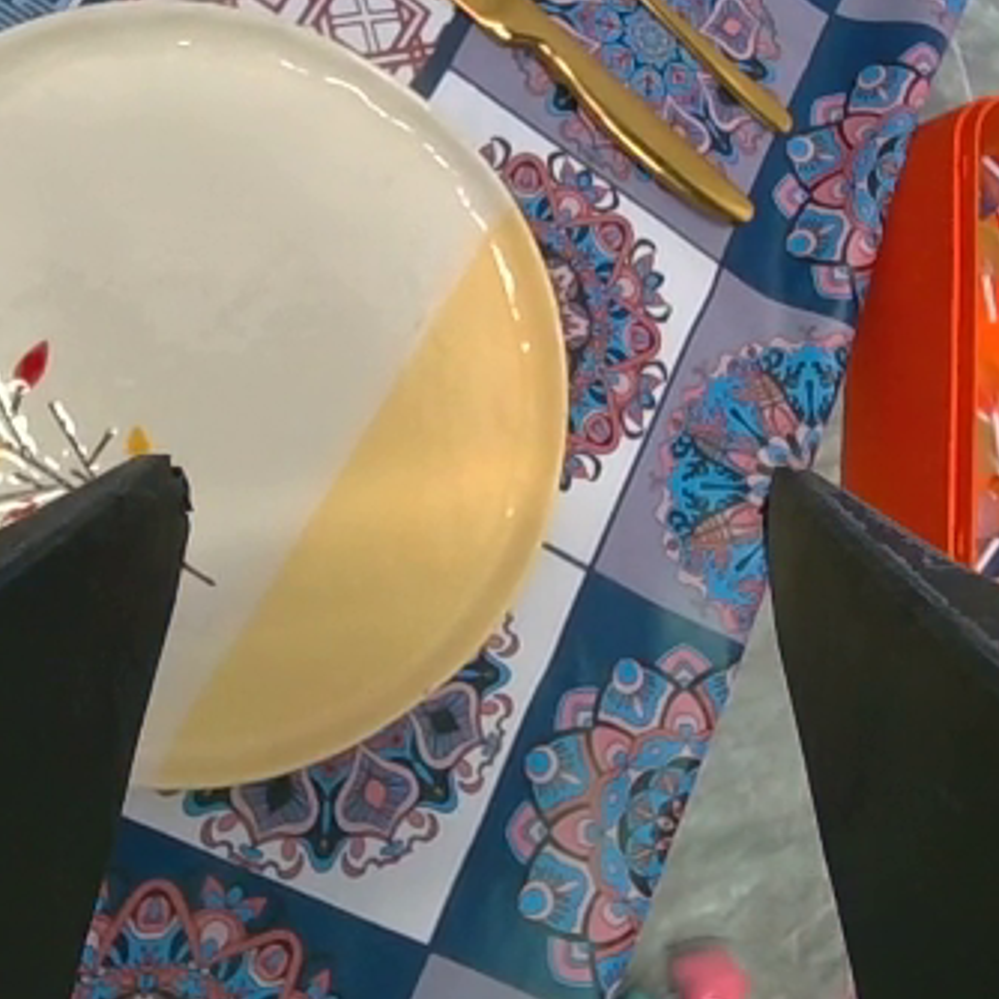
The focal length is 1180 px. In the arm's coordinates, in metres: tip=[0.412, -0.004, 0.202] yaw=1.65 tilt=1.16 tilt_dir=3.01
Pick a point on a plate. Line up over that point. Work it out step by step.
Plate: pixel (174, 228)
Going straight down, the gripper lands at: (205, 559)
Offset right in the picture ~ -0.015 m
Offset up in the picture ~ 0.087 m
Picture right, in the arm's axes = (cos(yaw), sin(yaw)) = (cos(1.65), sin(1.65)) = (-0.079, 0.997)
Picture up, in the arm's axes = (-sin(yaw), cos(yaw)) = (-0.997, -0.079)
Move = offset right * picture right + offset up * picture up = -0.015 * (-0.079, 0.997) + 0.087 * (-0.997, -0.079) = (-0.086, -0.022) m
Target = tip + move = (0.412, -0.004) + (-0.086, -0.022) = (0.326, -0.026) m
Length of the move = sqrt((-0.086)**2 + (-0.022)**2) = 0.089 m
Lined up to begin with (within 0.02 m)? 0.089 >= 0.02, so no
